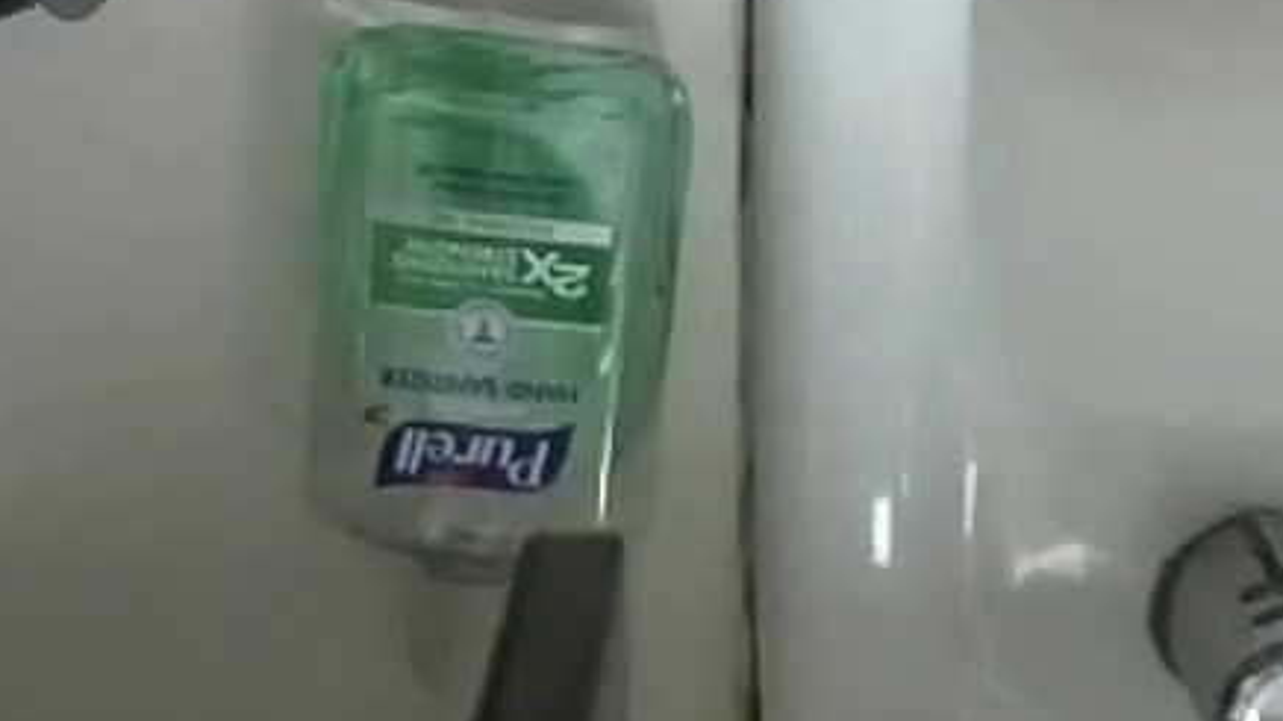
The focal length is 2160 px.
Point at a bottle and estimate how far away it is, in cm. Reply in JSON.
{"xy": [507, 139], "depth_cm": 41.2}
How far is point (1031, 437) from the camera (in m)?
0.47
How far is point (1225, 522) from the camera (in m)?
0.48
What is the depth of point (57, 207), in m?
0.45
